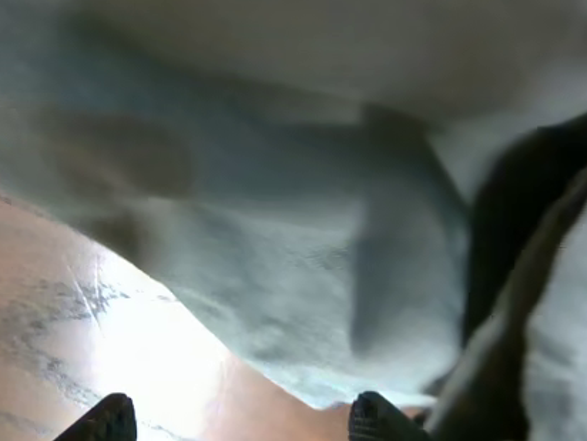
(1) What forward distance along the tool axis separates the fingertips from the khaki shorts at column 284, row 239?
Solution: 4.6 cm
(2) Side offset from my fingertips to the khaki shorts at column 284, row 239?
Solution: right by 1.2 cm
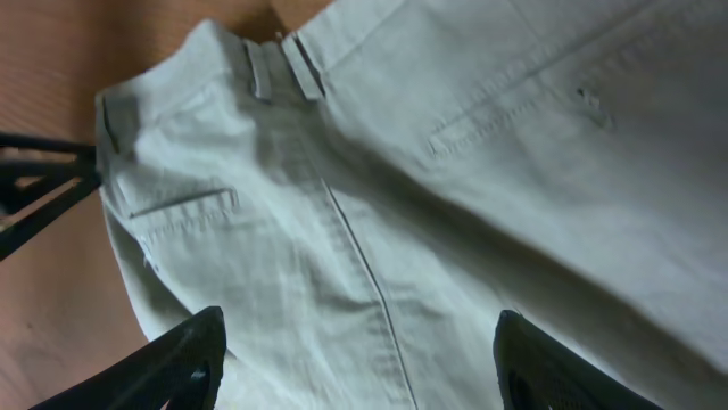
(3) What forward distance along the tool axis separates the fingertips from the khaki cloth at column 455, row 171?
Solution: 11.2 cm
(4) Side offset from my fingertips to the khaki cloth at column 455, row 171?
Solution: right by 4.9 cm
